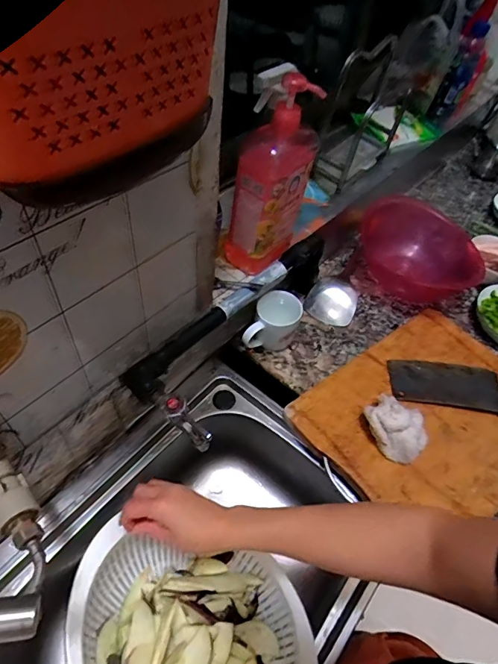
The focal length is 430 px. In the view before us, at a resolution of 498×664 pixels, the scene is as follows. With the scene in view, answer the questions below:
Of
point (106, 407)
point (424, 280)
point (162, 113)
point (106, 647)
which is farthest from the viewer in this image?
point (424, 280)

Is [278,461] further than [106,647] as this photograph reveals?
Yes

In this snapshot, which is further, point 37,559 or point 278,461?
point 278,461

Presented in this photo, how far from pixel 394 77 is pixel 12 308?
1061 millimetres

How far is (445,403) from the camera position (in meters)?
0.683

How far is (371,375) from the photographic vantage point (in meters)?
0.700

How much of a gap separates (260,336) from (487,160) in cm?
87.7

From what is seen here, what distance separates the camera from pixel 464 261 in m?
0.882

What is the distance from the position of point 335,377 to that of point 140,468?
33.4cm

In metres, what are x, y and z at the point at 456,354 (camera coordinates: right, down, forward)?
(0.364, 0.039, 0.747)

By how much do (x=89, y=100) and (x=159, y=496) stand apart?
1.249 ft

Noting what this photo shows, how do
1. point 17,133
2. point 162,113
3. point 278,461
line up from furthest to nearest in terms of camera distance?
1. point 278,461
2. point 162,113
3. point 17,133

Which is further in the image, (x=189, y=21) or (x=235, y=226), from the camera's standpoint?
(x=235, y=226)

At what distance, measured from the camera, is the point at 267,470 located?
74.9 cm

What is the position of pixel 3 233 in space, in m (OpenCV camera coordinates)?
(-0.183, -0.073, 0.317)

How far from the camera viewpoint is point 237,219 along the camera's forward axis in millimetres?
623

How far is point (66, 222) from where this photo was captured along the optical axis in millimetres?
351

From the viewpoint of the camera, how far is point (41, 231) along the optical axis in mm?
338

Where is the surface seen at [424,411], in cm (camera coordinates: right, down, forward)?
(27.8, 12.6, 67.3)

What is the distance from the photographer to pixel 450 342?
0.767m

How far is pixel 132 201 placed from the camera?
1.293 ft

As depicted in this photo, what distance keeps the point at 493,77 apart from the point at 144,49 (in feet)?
4.448

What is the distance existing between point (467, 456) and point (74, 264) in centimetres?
59.6
